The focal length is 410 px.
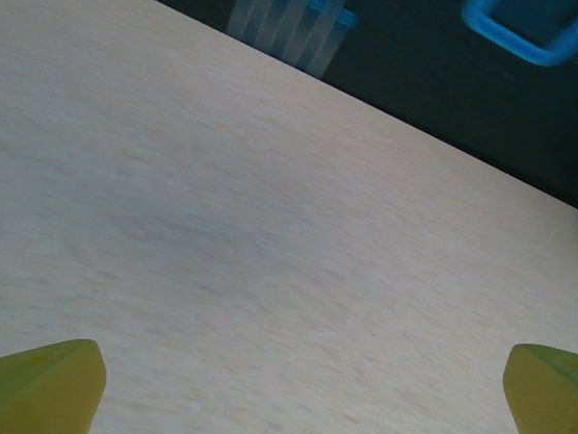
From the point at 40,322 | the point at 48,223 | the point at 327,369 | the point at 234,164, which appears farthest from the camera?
the point at 234,164

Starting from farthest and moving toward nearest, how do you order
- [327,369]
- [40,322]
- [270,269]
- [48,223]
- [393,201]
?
[393,201], [270,269], [327,369], [48,223], [40,322]

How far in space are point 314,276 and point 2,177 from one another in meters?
0.26

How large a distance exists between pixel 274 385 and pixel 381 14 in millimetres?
397

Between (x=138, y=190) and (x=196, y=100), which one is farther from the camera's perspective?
(x=196, y=100)

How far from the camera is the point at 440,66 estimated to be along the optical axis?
19.07 inches

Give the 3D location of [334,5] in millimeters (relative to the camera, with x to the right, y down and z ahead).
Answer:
(50, -235, 446)

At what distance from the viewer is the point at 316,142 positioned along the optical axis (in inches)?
18.01

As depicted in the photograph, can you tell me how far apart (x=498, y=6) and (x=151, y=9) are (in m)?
0.38

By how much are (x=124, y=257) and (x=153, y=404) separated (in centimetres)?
10.7

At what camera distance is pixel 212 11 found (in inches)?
18.60

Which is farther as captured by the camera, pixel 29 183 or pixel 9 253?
pixel 29 183

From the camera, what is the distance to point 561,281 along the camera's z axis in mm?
510

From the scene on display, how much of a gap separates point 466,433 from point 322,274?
7.25 inches

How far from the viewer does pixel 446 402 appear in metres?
0.35

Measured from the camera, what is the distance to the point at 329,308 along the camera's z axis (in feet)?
1.16

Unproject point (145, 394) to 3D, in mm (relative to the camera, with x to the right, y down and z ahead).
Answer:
(-94, 116, 266)

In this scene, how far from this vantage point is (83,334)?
0.27m

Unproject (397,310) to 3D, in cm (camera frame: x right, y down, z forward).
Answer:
(10.3, 8.9, 38.2)

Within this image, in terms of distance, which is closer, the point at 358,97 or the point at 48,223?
the point at 48,223

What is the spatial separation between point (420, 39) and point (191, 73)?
26.3cm

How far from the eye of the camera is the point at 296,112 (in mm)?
469

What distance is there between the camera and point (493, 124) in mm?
539
